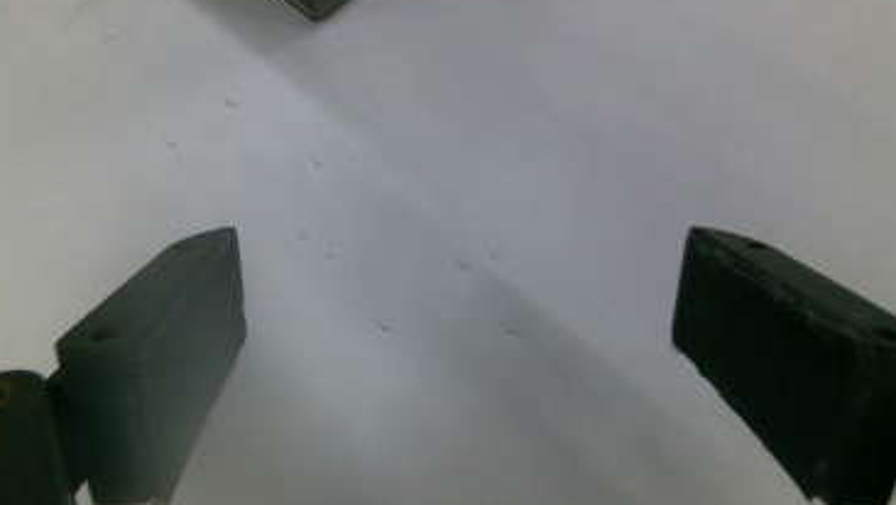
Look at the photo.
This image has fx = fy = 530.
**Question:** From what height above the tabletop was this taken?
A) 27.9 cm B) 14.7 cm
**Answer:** B

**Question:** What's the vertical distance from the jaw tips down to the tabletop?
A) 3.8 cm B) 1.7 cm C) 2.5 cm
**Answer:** A

